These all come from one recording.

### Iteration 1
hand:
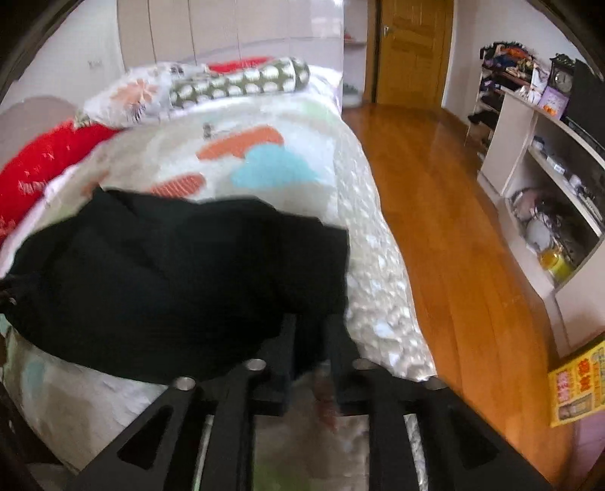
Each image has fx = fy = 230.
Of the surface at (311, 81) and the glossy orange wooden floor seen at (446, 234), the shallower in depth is the surface at (311, 81).
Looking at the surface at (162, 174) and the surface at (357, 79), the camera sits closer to the surface at (162, 174).
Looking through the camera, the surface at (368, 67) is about 1816 mm away.
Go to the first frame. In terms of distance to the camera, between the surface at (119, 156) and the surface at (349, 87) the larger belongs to the surface at (349, 87).

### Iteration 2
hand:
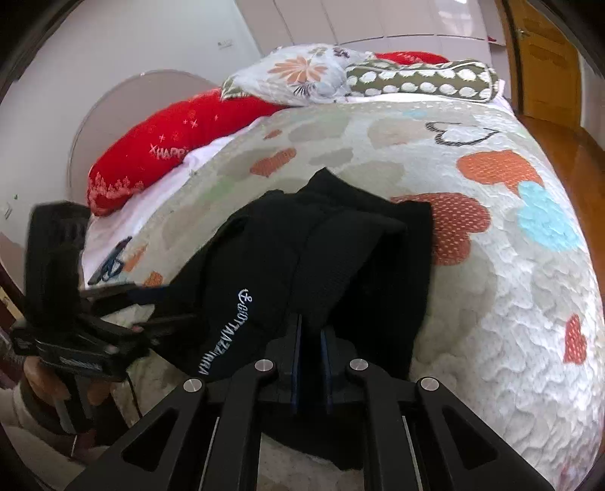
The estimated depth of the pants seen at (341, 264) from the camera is 131 mm.
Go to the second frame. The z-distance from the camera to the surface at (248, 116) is 671 mm.
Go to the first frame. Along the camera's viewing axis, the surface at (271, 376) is 71 mm out.
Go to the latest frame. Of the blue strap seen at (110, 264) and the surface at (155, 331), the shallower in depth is the surface at (155, 331).
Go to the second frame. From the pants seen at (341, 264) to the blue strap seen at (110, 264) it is 523 mm.
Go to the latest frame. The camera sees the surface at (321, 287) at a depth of 128 mm.
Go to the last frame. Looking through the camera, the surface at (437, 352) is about 121 mm away.
